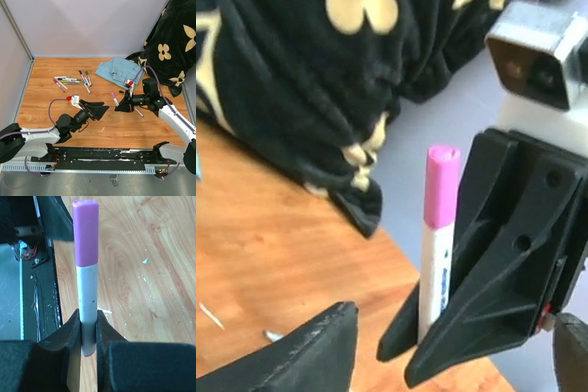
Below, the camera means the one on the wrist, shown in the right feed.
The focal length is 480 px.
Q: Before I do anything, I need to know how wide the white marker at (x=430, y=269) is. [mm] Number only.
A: 12
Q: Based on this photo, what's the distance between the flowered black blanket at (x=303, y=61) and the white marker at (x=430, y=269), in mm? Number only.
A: 439
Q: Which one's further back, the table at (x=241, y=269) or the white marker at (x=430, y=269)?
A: table
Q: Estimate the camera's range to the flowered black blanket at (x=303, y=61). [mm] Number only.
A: 536
